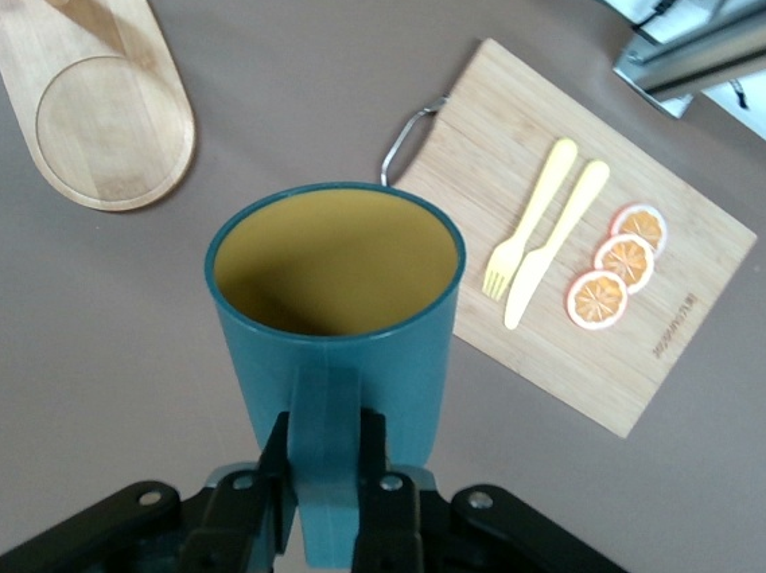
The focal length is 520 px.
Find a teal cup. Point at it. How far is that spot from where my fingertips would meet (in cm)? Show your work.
Where the fingertips would meet: at (329, 464), depth ≈ 16.4 cm
Teal cup: at (333, 277), depth ≈ 21.5 cm
Forward = object depth - fingertip depth = 21.5 - 16.4 = 5.1 cm
Right of the fingertips ≈ -0.2 cm
Down from the fingertips ≈ -5.8 cm
Total distance = sqrt(forward^2 + right^2 + down^2) = sqrt(5.1^2 + (-0.2)^2 + (-5.8)^2) = 7.7 cm
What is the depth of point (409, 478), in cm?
12.0
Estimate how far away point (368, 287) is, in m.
0.214
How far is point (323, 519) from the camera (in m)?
0.136
